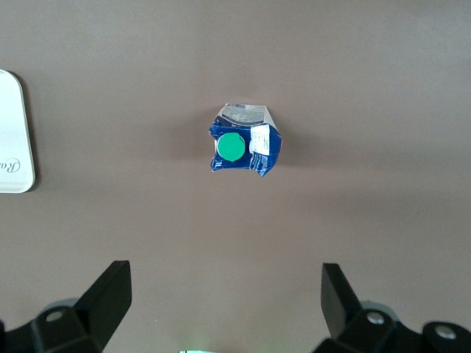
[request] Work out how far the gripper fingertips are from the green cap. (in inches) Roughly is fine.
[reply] 9 inches.
